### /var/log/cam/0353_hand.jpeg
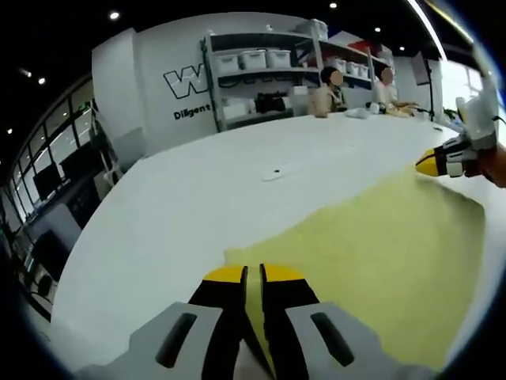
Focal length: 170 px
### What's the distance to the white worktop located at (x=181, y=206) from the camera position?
about 25.5 cm

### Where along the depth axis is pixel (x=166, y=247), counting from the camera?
about 17.6 cm

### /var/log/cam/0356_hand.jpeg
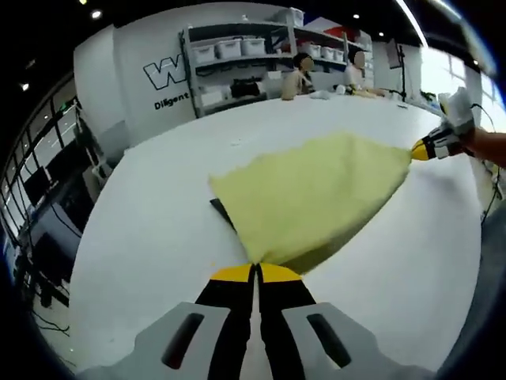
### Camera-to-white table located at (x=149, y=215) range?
about 24.6 cm

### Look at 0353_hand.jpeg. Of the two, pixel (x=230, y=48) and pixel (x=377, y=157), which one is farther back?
pixel (x=230, y=48)

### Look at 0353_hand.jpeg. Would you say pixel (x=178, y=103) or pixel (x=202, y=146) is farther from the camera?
pixel (x=178, y=103)

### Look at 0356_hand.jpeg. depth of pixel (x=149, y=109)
about 182.3 cm

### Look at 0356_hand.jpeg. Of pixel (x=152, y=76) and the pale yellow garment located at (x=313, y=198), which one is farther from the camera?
pixel (x=152, y=76)

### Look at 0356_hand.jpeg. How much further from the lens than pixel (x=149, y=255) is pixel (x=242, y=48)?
about 138.0 cm

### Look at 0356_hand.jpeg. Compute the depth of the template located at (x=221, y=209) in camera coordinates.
about 22.6 cm

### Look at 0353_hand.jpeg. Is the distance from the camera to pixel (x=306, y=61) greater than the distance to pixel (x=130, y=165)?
yes

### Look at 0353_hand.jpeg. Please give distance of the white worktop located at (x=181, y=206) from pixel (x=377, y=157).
about 40.3 cm

